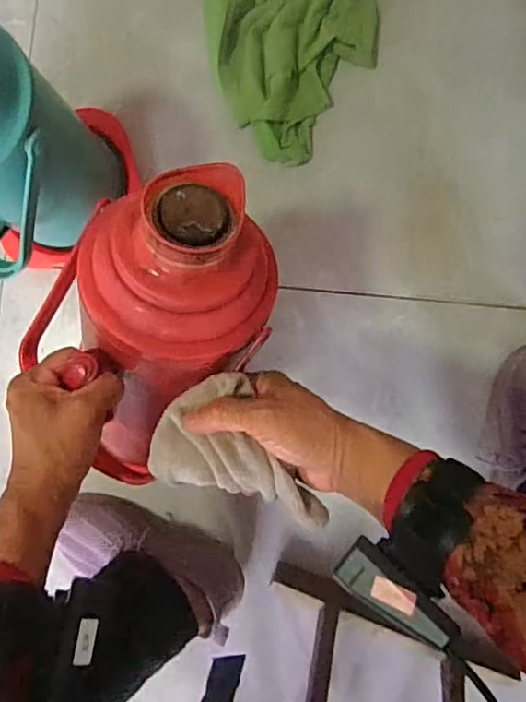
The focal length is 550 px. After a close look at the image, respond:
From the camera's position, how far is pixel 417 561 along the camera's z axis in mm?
348

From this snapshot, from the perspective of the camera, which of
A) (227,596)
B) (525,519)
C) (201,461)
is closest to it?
(525,519)

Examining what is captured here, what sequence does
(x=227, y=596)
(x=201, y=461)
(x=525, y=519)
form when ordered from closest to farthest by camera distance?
(x=525, y=519) < (x=201, y=461) < (x=227, y=596)

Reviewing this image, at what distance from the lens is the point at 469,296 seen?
2.399 ft

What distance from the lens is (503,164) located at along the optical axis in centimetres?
72.5

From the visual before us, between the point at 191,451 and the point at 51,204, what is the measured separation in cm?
36.7

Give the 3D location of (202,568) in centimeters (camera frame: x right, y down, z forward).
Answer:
(-7.5, 25.4, 68.4)

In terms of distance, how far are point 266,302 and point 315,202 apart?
0.351 m

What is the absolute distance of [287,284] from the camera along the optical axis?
726mm

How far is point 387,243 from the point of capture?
2.359 feet

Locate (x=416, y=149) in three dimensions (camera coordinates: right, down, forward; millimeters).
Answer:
(200, -265, 717)

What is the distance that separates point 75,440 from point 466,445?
20.51 inches

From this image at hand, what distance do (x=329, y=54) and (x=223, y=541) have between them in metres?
0.648

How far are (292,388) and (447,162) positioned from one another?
473mm

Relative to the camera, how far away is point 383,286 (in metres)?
0.722

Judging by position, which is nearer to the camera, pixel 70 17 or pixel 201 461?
pixel 201 461

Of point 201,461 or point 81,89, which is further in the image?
point 81,89

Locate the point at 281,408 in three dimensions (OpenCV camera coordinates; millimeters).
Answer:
(11, 36, 378)

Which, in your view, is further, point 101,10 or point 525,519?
point 101,10

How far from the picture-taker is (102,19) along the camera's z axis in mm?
722

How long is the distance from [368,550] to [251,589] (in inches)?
16.67

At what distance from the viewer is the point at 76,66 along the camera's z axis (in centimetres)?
72.6

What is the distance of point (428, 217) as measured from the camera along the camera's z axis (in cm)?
72.2
